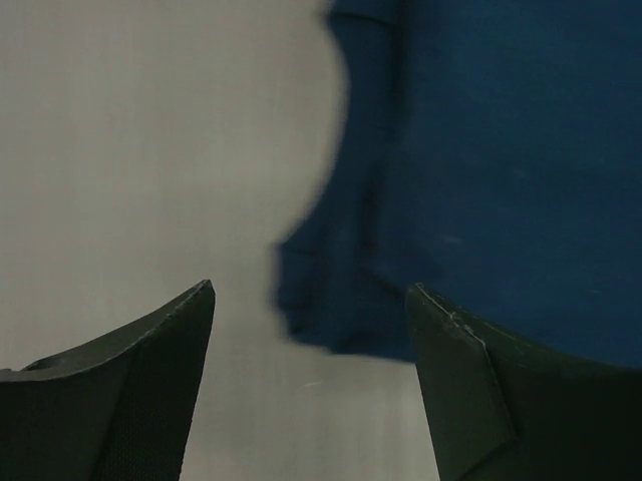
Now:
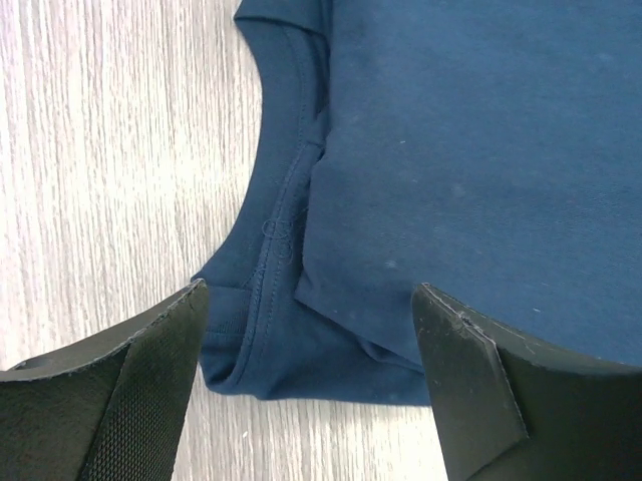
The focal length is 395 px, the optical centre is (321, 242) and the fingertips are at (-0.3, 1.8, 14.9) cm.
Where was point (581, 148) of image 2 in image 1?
out of view
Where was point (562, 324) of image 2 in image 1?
[617, 304]
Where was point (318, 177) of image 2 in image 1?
[388, 158]
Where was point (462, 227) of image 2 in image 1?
[520, 208]
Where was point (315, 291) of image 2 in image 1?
[384, 260]
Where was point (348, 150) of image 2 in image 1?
[417, 134]
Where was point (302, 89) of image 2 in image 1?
[379, 80]
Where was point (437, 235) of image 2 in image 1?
[495, 215]
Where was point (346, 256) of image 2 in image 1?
[407, 229]
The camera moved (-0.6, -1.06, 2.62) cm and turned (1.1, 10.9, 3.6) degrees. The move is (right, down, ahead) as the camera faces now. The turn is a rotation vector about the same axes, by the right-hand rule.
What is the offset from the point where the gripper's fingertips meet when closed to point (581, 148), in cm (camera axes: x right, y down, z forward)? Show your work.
Match in image 1: out of view, so can't triangulate
Depth: about 16.7 cm
Right of the camera = (x - centre x) * depth / focal length = (581 - 321) * 16.7 / 395 = 11.0 cm
Down from the camera = (y - centre y) * depth / focal length = (148 - 242) * 16.7 / 395 = -4.0 cm
Offset = (right, down, depth) - fingertips = (11.0, -4.0, 16.7) - (-0.3, 1.8, 14.9) = (11.3, -5.8, 1.8) cm
Between the fingers? no
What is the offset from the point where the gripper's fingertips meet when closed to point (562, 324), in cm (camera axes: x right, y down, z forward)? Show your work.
Match in image 1: (617, 304)
Lens distortion: small
With the camera's turn undone = (617, 304) rotated by (-1.1, -10.9, -3.6) degrees = (517, 290)
Disparity in x = 517 - 562 = -45 px
Pixels from centre = 517 - 321 = 196 px
Depth = (focal length * move right - pixels from centre * move ahead) / disparity = (395 * (-0.6) - 196 * 2.62) / (-45) = (-237 - 513.52) / (-45) = -750.52 / (-45) = 16.7 cm
Right of the camera = (x - centre x) * depth / focal length = (562 - 321) * 16.7 / 395 = 10.2 cm
Down from the camera = (y - centre y) * depth / focal length = (324 - 242) * 16.7 / 395 = 3.5 cm
Offset = (right, down, depth) - fingertips = (10.2, 3.5, 16.7) - (-0.3, 1.8, 14.9) = (10.5, 1.7, 1.8) cm
Between the fingers? no
